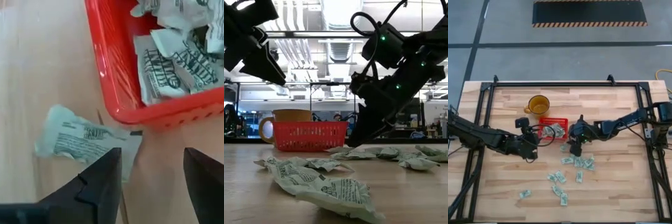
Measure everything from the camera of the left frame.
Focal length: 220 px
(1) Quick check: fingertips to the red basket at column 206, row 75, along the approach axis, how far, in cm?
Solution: Around 2.1 centimetres forward.
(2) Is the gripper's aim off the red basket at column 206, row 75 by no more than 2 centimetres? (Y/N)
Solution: N
